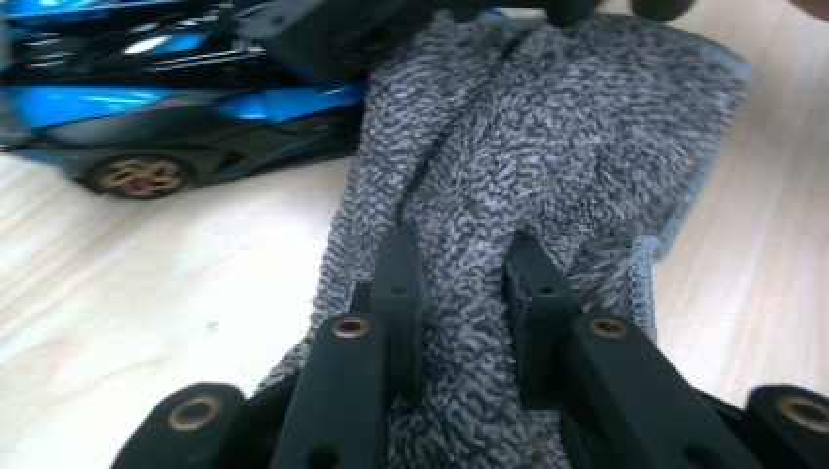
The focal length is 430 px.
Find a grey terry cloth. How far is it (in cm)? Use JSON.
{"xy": [542, 129], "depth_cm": 9.3}
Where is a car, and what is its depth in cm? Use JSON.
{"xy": [153, 102], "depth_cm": 10.1}
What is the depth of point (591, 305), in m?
0.10
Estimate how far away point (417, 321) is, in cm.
7.2
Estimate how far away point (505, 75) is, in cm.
9.9
